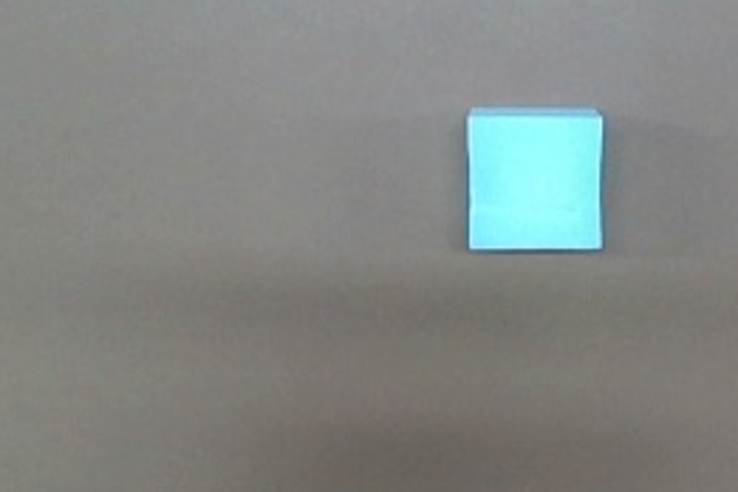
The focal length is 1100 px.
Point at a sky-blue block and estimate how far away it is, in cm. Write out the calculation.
Position in the image: (533, 159)
Edges: (534, 108), (534, 250)
Size in pixels = 250 - 108 = 142 px
True size ~ 6.5 cm
Depth = focal length * true size / size in pixels = 1100 * 6.5 / 142 = 50.4 cm
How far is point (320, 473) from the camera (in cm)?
57.2
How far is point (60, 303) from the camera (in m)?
0.548
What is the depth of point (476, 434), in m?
0.569
